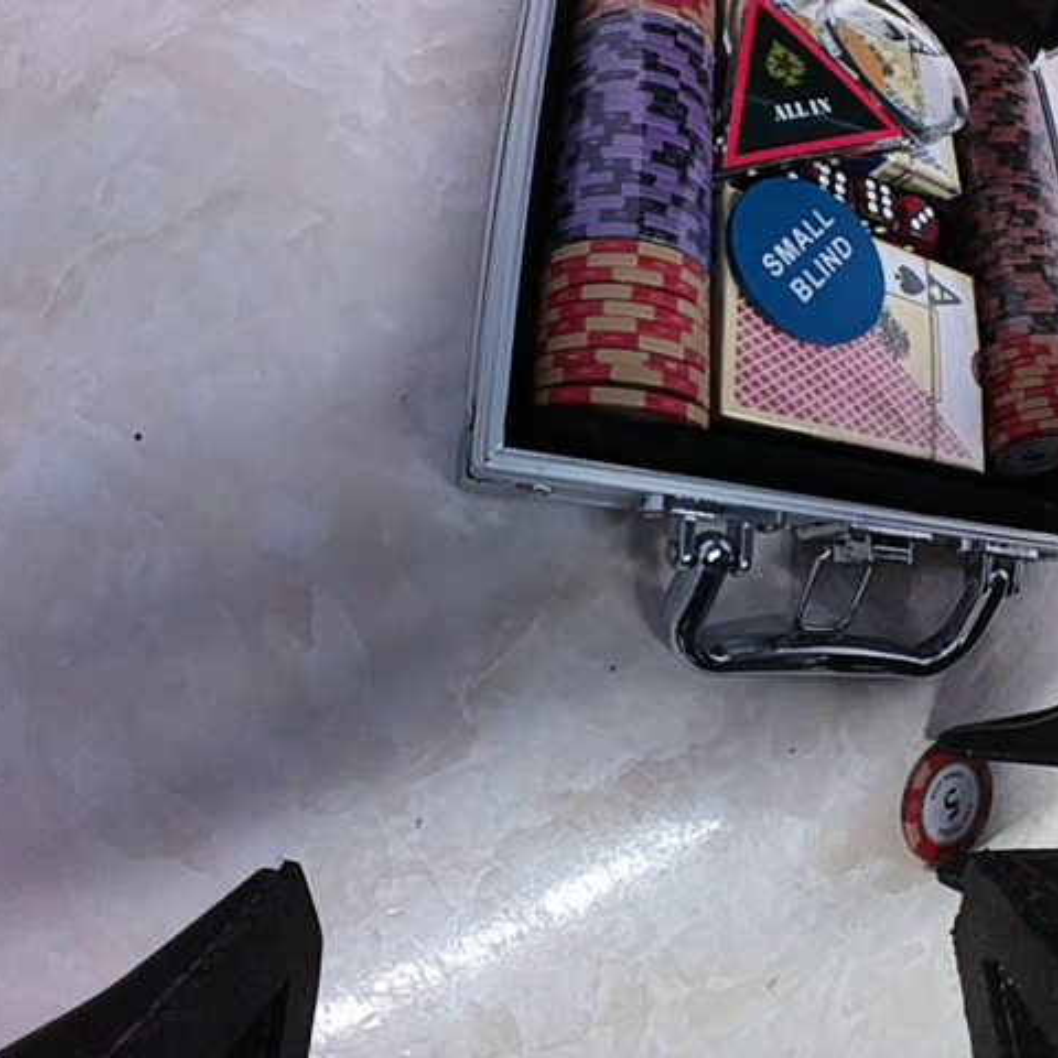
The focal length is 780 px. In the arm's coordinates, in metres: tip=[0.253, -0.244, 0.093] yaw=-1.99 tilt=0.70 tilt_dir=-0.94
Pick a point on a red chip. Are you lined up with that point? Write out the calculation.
Red chip: pixel (946, 799)
Where the gripper would land, going straight down: (489, 798)
Error right in the image ≈ 0.144 m
Error up in the image ≈ -0.019 m
Image right, in the arm's axes = (cos(yaw), sin(yaw)) = (cos(-1.99), sin(-1.99)) = (-0.407, -0.913)
Image up, in the arm's axes = (-sin(yaw), cos(yaw)) = (0.913, -0.407)
Move = error right × image right + error up × image up = 0.144 × (-0.407, -0.913) + (-0.019) × (0.913, -0.407) = (-0.076, -0.124) m
New position = tip + move = (0.253, -0.244) + (-0.076, -0.124) = (0.177, -0.368) m
Distance to move = √((-0.076)² + (-0.124)²) = 0.145 m
Lined up (within 0.02 m)? 0.145 ≥ 0.02, so no
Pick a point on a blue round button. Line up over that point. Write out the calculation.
Blue round button: pixel (805, 258)
Where the gripper would land, going straight down: (489, 798)
Error right in the image ≈ 0.075 m
Error up in the image ≈ 0.132 m
Image right, in the arm's axes = (cos(yaw), sin(yaw)) = (cos(-1.99), sin(-1.99)) = (-0.407, -0.913)
Image up, in the arm's axes = (-sin(yaw), cos(yaw)) = (0.913, -0.407)
Move = error right × image right + error up × image up = 0.075 × (-0.407, -0.913) + 0.132 × (0.913, -0.407) = (0.090, -0.122) m
New position = tip + move = (0.253, -0.244) + (0.090, -0.122) = (0.343, -0.366) m
Distance to move = √(0.090² + (-0.122)²) = 0.152 m
Lined up before moving (within 0.02 m)? 0.152 ≥ 0.02, so no
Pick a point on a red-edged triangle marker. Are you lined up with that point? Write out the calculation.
Red-edged triangle marker: pixel (801, 109)
Where the gripper would land, going straight down: (489, 798)
Error right in the image ≈ 0.074 m
Error up in the image ≈ 0.175 m
Image right, in the arm's axes = (cos(yaw), sin(yaw)) = (cos(-1.99), sin(-1.99)) = (-0.407, -0.913)
Image up, in the arm's axes = (-sin(yaw), cos(yaw)) = (0.913, -0.407)
Move = error right × image right + error up × image up = 0.074 × (-0.407, -0.913) + 0.175 × (0.913, -0.407) = (0.130, -0.139) m
New position = tip + move = (0.253, -0.244) + (0.130, -0.139) = (0.383, -0.383) m
Distance to move = √(0.130² + (-0.139)²) = 0.190 m
Lined up (within 0.02 m)? 0.190 ≥ 0.02, so no
